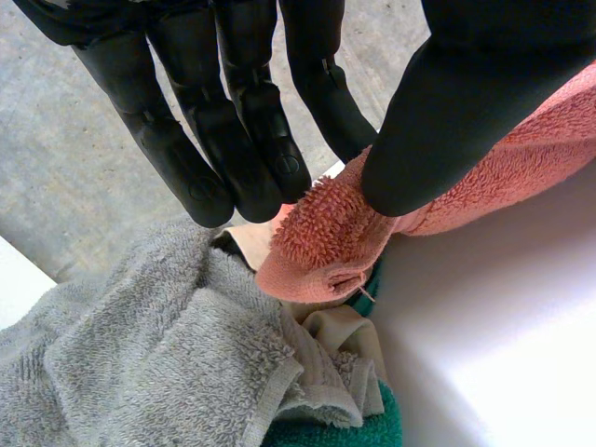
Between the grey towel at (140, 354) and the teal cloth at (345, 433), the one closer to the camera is the teal cloth.
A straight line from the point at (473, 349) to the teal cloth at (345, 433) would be 88 millimetres long.
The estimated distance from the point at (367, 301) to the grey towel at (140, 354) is 152 millimetres.
